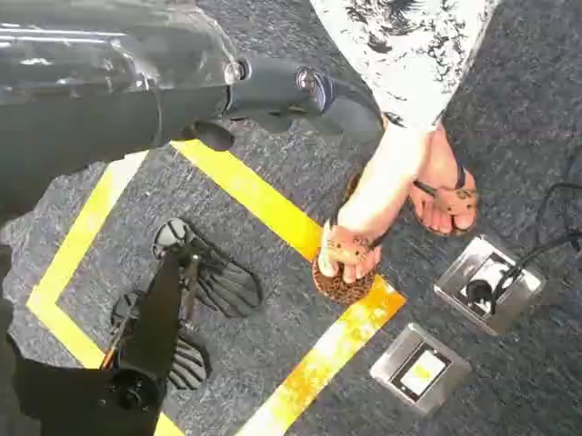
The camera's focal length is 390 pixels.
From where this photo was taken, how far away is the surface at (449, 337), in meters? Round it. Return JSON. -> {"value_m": 0.50}
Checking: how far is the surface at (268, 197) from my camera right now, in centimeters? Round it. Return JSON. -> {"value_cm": 57}
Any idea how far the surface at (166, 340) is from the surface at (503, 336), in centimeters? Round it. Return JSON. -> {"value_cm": 41}
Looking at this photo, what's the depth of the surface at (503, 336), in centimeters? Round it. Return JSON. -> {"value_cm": 49}
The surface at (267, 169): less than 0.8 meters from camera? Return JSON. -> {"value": true}
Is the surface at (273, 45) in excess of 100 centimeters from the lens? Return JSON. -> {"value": false}
